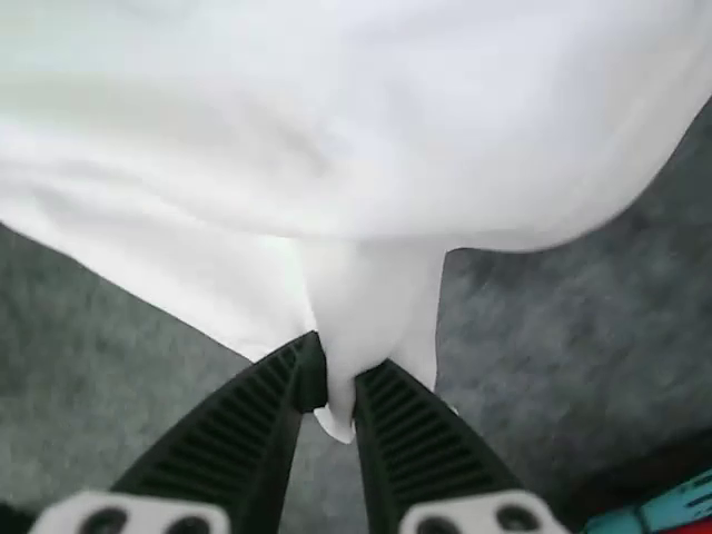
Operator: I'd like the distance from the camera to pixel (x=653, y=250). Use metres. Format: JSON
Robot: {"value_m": 0.186}
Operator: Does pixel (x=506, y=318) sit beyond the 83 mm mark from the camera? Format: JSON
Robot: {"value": true}
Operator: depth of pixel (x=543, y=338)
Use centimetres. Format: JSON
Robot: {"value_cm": 20.4}
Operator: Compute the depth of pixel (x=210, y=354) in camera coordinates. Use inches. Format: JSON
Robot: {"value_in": 8.4}
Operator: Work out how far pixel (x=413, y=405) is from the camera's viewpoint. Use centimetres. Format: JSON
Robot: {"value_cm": 10.4}
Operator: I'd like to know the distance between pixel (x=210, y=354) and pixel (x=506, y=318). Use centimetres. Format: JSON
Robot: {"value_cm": 12.4}
